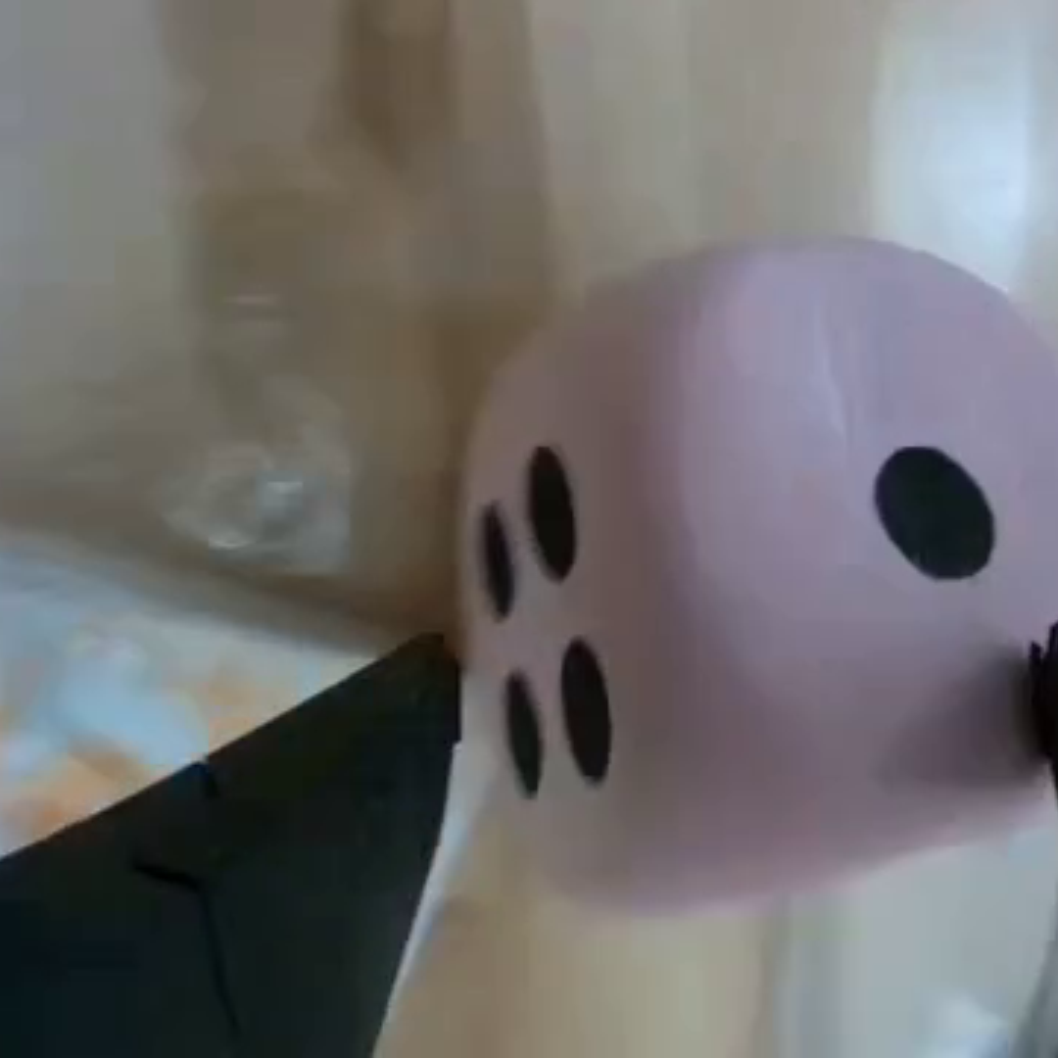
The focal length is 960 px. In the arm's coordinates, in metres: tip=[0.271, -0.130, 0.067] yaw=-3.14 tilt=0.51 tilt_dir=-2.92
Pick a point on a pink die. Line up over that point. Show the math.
Pink die: at (797, 559)
Where the gripper would land: (765, 683)
Error right in the image ≈ -0.003 m
Error up in the image ≈ 0.018 m
Image right, in the arm's axes = (cos(yaw), sin(yaw)) = (cos(-3.14), sin(-3.14)) = (-1.000, -0.002)
Image up, in the arm's axes = (-sin(yaw), cos(yaw)) = (0.002, -1.000)
Move = error right × image right + error up × image up = -0.003 × (-1.000, -0.002) + 0.018 × (0.002, -1.000) = (0.003, -0.018) m
Goal = tip + move = (0.271, -0.130) + (0.003, -0.018) = (0.274, -0.148) m
Distance to move = √(0.003² + (-0.018)²) = 0.018 m
Lined up to begin with (within 0.02 m)? 0.018 < 0.02, so yes
